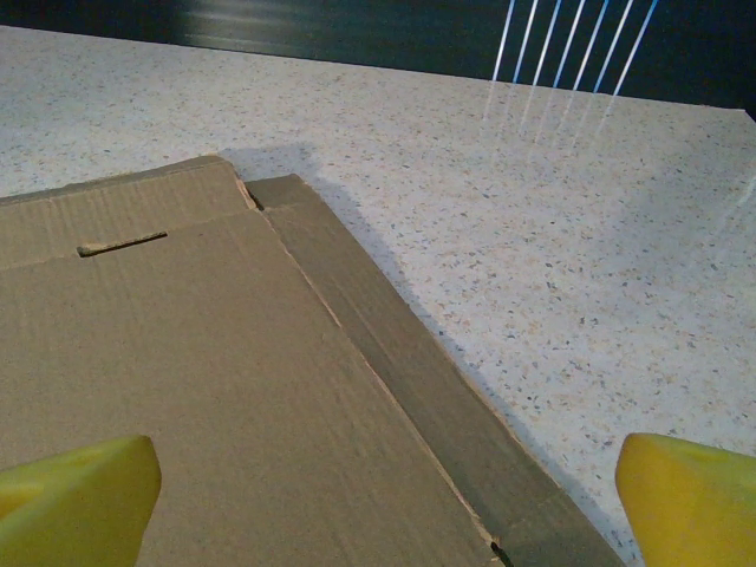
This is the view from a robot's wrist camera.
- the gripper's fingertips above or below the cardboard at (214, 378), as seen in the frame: below
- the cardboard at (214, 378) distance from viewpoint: 186 millimeters
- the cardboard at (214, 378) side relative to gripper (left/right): left
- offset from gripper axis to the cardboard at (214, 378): left: 69 millimeters, then down: 43 millimeters
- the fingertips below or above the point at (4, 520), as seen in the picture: above
